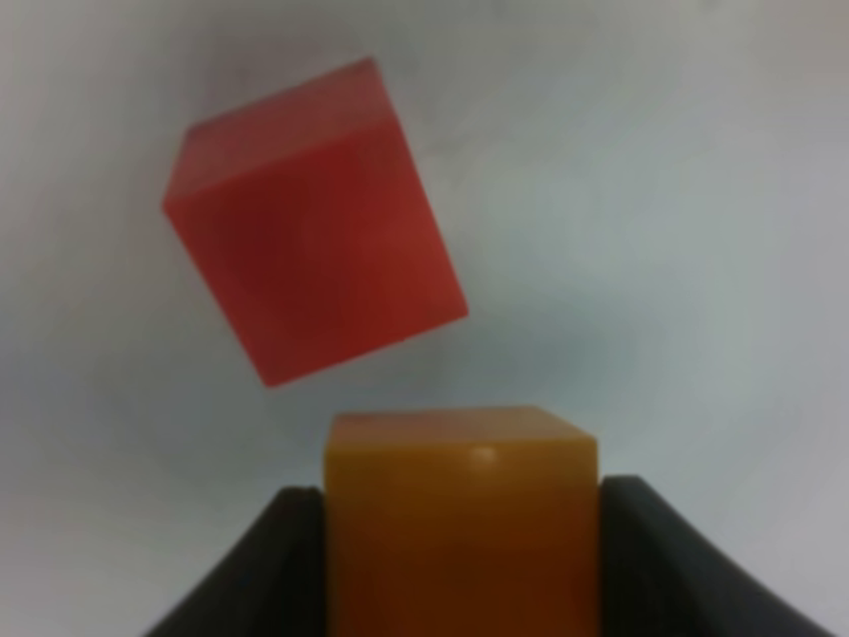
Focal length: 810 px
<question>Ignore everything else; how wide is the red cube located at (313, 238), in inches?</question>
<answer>1.5 in</answer>
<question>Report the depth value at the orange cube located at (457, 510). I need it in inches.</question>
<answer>4.6 in</answer>
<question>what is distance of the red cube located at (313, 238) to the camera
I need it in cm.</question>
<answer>13.4 cm</answer>
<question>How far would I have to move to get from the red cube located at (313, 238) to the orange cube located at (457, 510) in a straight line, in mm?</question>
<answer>50 mm</answer>
